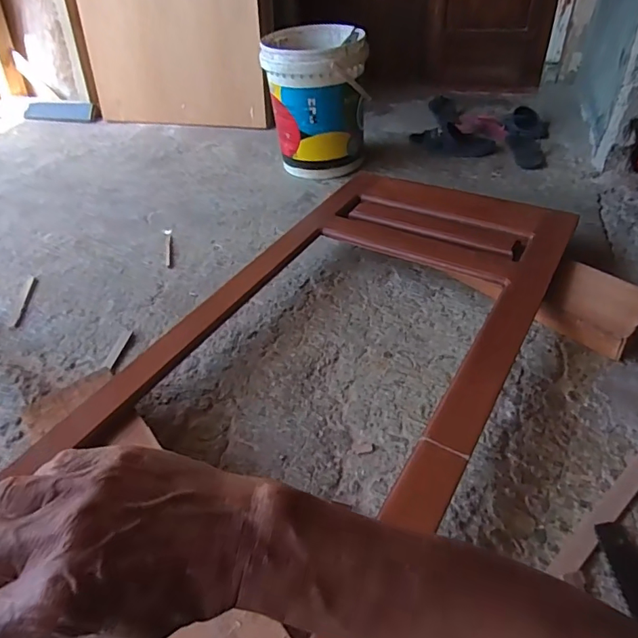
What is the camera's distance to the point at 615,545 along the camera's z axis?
25.17 inches

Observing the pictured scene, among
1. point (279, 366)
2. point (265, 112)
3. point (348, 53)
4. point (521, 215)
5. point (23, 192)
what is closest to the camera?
point (279, 366)

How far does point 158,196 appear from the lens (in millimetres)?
1542

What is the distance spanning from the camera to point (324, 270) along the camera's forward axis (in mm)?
1173

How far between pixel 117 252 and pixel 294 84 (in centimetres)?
66.2

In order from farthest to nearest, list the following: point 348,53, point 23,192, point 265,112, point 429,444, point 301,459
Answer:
point 265,112, point 23,192, point 348,53, point 301,459, point 429,444

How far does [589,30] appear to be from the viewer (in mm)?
1742

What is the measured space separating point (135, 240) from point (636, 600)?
51.31 inches

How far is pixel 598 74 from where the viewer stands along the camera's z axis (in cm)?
154.0

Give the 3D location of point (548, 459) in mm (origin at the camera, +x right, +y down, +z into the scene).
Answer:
(370, 226, 757)

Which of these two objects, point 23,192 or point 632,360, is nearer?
point 632,360

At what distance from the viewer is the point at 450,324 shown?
99.5cm

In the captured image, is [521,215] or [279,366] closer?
[279,366]

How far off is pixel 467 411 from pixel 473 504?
0.462 ft

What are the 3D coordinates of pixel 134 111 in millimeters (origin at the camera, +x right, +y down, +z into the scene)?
(-729, -822, 1951)

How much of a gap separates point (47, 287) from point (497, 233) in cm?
107.8

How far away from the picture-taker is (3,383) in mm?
992

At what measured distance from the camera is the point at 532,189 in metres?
1.368

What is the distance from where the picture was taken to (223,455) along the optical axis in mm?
820

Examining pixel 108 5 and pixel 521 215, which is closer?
pixel 521 215

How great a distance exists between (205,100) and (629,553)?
1.889 m

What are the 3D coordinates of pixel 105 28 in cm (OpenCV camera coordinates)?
(-79.6, -108.6, 184.5)

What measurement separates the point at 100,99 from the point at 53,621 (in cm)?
215.4
